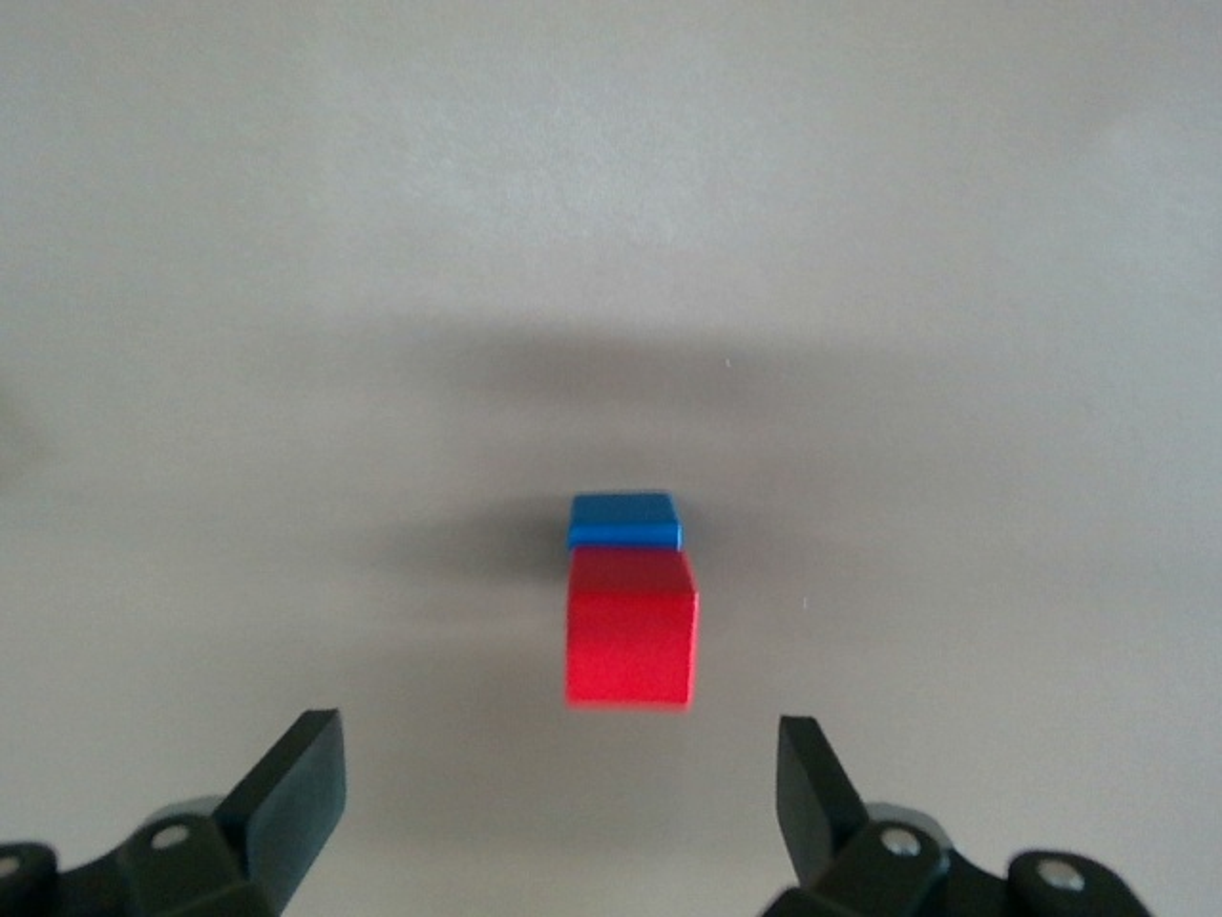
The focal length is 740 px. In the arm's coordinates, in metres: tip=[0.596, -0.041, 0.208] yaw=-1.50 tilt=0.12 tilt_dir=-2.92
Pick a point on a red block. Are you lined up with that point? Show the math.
Red block: at (634, 600)
Going straight down, the gripper lands at: (581, 483)
Error right in the picture ≈ 0.020 m
Error up in the picture ≈ -0.016 m
Picture right, in the arm's axes = (cos(yaw), sin(yaw)) = (cos(-1.50), sin(-1.50)) = (0.071, -0.997)
Picture up, in the arm's axes = (-sin(yaw), cos(yaw)) = (0.997, 0.071)
Move = error right × picture right + error up × picture up = 0.020 × (0.071, -0.997) + (-0.016) × (0.997, 0.071) = (-0.015, -0.021) m
Target = tip + move = (0.596, -0.041) + (-0.015, -0.021) = (0.581, -0.062) m
Length of the move = √((-0.015)² + (-0.021)²) = 0.026 m
Lined up (within 0.02 m)? 0.026 ≥ 0.02, so no
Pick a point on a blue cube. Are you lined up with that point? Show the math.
Blue cube: at (608, 520)
Going straight down, the gripper lands at: (581, 483)
Error right in the picture ≈ 0.012 m
Error up in the picture ≈ -0.009 m
Picture right, in the arm's axes = (cos(yaw), sin(yaw)) = (cos(-1.50), sin(-1.50)) = (0.071, -0.997)
Picture up, in the arm's axes = (-sin(yaw), cos(yaw)) = (0.997, 0.071)
Move = error right × picture right + error up × picture up = 0.012 × (0.071, -0.997) + (-0.009) × (0.997, 0.071) = (-0.008, -0.013) m
Target = tip + move = (0.596, -0.041) + (-0.008, -0.013) = (0.588, -0.054) m
Length of the move = √((-0.008)² + (-0.013)²) = 0.015 m
Lined up (within 0.02 m)? 0.015 < 0.02, so yes
